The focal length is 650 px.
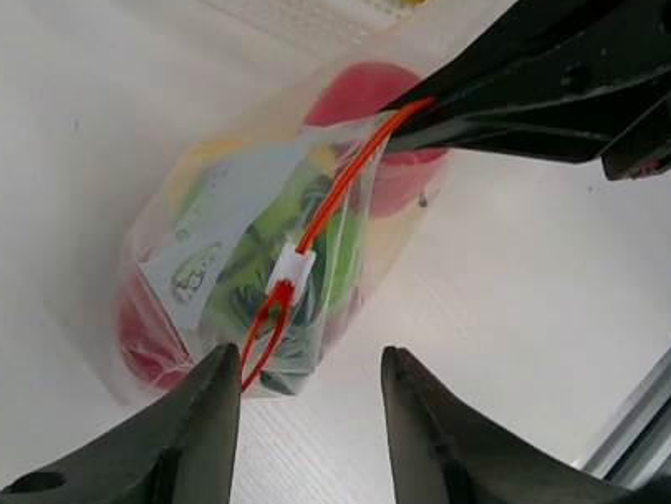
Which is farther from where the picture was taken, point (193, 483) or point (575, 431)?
point (575, 431)

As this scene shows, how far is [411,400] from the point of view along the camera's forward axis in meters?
0.109

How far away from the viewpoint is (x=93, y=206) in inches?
16.04

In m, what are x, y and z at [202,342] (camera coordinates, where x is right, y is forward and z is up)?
(-0.047, 0.225, -0.032)

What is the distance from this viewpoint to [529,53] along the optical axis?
0.647ft

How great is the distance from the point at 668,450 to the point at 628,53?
426 millimetres

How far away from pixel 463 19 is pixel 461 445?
0.507 metres

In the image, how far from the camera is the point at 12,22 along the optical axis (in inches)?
16.75

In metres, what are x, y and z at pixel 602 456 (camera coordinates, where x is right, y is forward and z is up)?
(0.198, 0.475, -0.152)

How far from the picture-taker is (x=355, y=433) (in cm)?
41.9

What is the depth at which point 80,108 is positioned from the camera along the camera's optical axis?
42.3 centimetres

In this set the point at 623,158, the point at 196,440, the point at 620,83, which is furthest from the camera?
the point at 623,158

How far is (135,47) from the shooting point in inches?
17.64

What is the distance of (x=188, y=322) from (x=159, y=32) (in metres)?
0.301

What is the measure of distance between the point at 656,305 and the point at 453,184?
0.658ft

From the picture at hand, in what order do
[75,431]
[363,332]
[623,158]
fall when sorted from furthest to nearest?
[363,332]
[75,431]
[623,158]

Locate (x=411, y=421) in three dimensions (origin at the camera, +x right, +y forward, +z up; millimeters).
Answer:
(12, 105, -28)

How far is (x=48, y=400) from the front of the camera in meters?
0.366

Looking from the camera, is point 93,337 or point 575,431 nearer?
point 93,337

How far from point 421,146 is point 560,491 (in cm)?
18.5

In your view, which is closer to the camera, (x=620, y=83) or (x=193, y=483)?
(x=193, y=483)

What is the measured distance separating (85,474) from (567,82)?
0.163m

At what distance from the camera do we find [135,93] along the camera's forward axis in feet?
1.438
